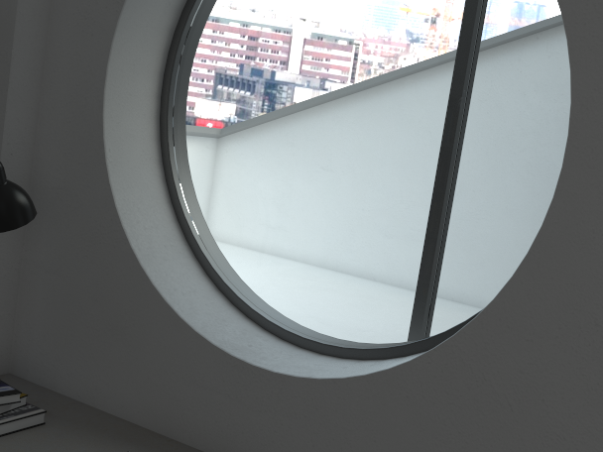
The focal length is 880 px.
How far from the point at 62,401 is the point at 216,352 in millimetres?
617

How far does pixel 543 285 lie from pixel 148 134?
1.48m

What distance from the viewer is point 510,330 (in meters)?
2.10

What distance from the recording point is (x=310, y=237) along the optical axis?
902 inches

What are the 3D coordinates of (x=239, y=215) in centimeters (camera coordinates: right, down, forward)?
(-161, -27, 2308)

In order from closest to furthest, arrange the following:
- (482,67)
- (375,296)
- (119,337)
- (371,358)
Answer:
(371,358) → (119,337) → (375,296) → (482,67)

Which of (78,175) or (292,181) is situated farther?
(292,181)

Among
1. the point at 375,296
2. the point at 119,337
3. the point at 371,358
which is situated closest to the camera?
the point at 371,358

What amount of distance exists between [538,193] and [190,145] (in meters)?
20.4

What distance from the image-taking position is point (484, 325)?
6.99 ft

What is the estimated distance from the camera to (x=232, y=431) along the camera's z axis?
2549 mm

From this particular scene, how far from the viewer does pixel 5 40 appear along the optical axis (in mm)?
2816

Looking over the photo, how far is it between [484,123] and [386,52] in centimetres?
761

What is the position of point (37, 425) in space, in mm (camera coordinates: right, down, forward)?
(-774, 586, 2621)

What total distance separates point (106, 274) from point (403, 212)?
20.1 meters

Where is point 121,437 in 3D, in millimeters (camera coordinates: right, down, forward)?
(-531, 626, 2627)

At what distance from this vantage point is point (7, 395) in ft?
8.39

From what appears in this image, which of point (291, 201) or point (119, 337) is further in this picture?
point (291, 201)

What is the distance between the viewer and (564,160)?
2.01 m

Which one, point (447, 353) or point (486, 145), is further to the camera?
point (486, 145)

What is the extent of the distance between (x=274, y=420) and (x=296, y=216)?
67.3 ft

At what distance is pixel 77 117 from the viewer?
9.32 feet

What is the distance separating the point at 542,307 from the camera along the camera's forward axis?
205cm
